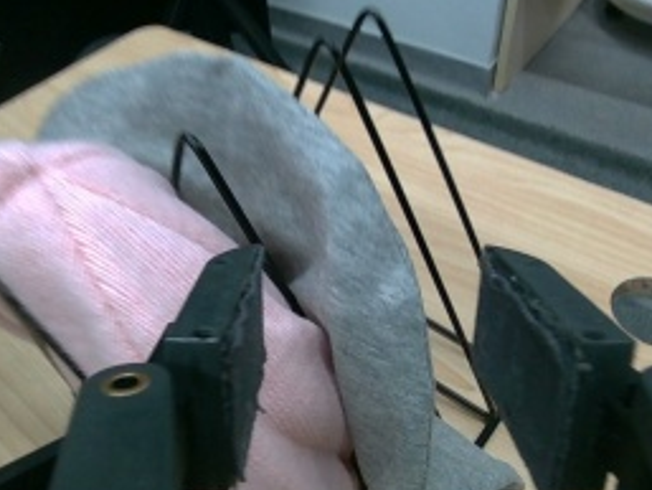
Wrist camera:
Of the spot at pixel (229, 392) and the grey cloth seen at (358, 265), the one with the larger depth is the grey cloth seen at (358, 265).
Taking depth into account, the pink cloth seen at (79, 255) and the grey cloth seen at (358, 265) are 7 cm apart.
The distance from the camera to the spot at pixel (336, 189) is 16 cm.
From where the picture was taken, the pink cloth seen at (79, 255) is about 12 cm away.
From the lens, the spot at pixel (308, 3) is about 163 cm away.
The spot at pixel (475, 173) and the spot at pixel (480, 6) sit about 109 cm from each other.
